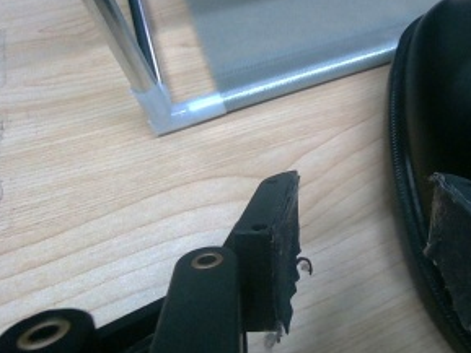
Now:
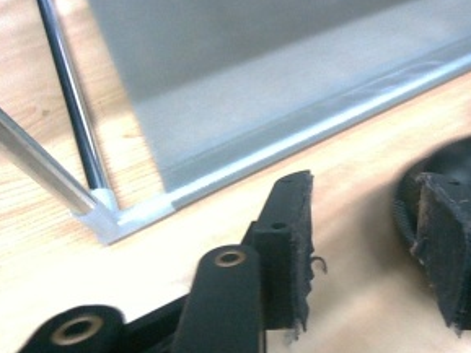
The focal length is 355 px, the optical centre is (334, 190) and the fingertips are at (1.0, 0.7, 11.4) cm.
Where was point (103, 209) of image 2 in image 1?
[160, 93]
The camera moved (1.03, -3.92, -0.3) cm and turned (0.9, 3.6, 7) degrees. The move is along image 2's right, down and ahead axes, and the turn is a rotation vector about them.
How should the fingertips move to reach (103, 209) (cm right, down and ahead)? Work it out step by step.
Same point in image 1: (160, 93)
Lens distortion: small
Corrected for the turn = (160, 93) rotated by (-0.9, -3.6, -7) degrees = (122, 120)
Disparity in y = 120 - 209 = -89 px
Pixels from centre = 120 - 190 = -70 px
Depth = (focal length × move down - pixels from centre × move ahead) / disparity = (355 × (-3.92) - (-70) × (-0.3)) / (-89) = (-1391.6 - 21) / (-89) = -1412.6 / (-89) = 15.9 cm
Right of the camera = (x - centre x) × depth / focal length = (103 - 334) × 15.9 / 355 = -10.3 cm
Down from the camera = (y - centre y) × depth / focal length = (209 - 190) × 15.9 / 355 = 0.9 cm
Offset = (right, down, depth) - fingertips = (-10.3, 0.9, 15.9) - (1.0, 0.7, 11.4) = (-11.3, 0.2, 4.5) cm
Between the fingers? no
